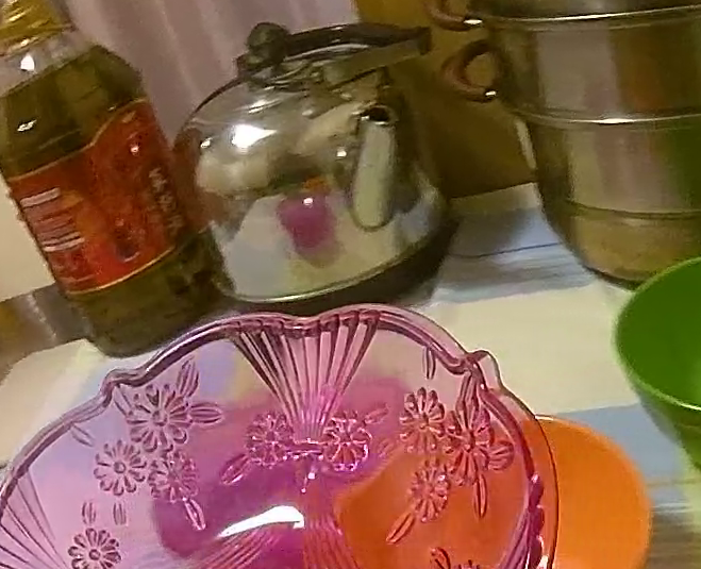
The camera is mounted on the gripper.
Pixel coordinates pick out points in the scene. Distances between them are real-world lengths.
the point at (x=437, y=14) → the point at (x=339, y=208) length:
18.4 centimetres.
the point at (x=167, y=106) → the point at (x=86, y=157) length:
118.0 centimetres.
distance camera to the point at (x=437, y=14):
64.2 centimetres.
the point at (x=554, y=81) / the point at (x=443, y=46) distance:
21.5 centimetres.
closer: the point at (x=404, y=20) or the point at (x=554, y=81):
The point at (x=554, y=81).
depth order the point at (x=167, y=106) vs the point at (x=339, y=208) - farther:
The point at (x=167, y=106).
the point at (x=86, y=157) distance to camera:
68.0 centimetres.
